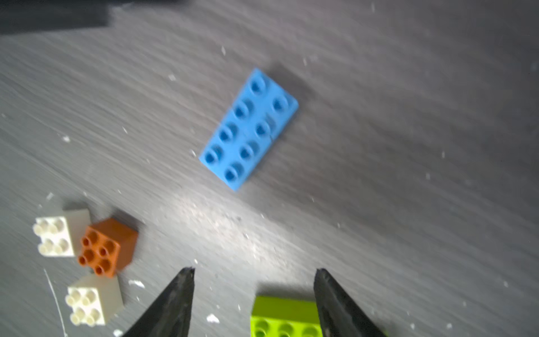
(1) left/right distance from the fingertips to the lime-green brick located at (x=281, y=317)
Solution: Right: 0.008 m.
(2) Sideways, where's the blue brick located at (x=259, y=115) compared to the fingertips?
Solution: Left: 0.007 m.
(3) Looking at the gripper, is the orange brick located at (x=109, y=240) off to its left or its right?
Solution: Left.
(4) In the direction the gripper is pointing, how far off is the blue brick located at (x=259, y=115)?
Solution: 0.050 m.
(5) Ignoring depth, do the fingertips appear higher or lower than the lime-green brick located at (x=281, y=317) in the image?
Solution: Higher.
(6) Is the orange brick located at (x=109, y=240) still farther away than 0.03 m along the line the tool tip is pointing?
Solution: Yep.
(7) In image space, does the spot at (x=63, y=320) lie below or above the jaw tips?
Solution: Below.
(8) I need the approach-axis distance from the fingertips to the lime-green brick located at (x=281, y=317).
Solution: 0.011 m.
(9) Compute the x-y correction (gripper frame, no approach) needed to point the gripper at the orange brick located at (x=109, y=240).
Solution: Left: 0.125 m; down: 0.024 m.
